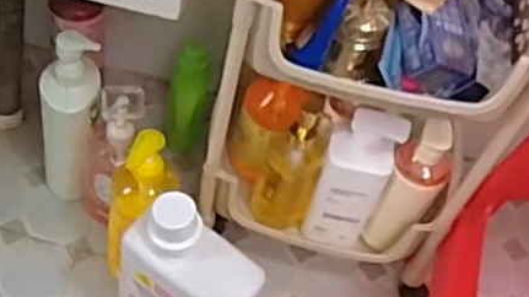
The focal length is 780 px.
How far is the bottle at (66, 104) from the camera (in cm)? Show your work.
Endpoints: (79, 32), (50, 191)
Physical size: about 21.1 cm
Size in the image = sqrt((79 - 50)^2 + (191 - 32)^2) = 162 px
Depth = focal length * physical size / size in the image = 780 * 21.1 / 162 = 101.6 cm
